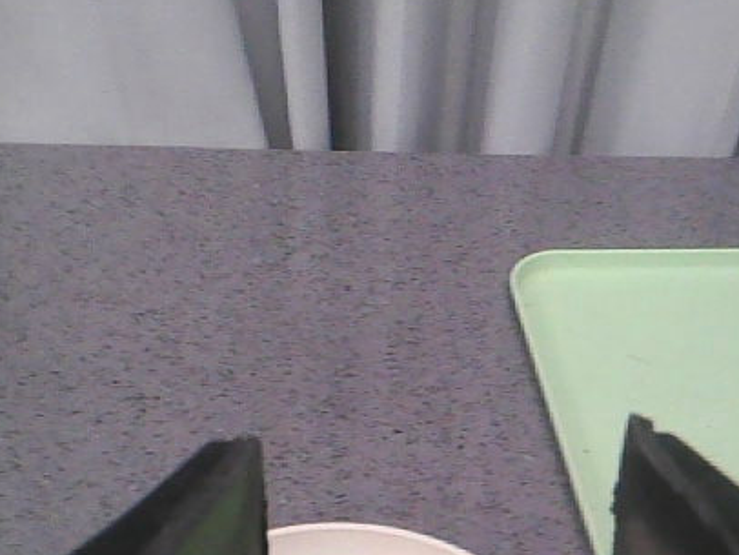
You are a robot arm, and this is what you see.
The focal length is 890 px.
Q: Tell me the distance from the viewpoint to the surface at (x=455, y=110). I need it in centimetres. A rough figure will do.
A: 66
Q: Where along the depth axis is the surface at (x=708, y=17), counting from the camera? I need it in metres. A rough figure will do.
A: 0.60
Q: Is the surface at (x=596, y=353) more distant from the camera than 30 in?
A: No
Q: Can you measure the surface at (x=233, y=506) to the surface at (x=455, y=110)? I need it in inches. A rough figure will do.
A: 23
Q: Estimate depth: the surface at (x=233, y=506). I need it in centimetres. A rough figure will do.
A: 10
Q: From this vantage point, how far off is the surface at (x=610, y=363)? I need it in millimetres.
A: 468
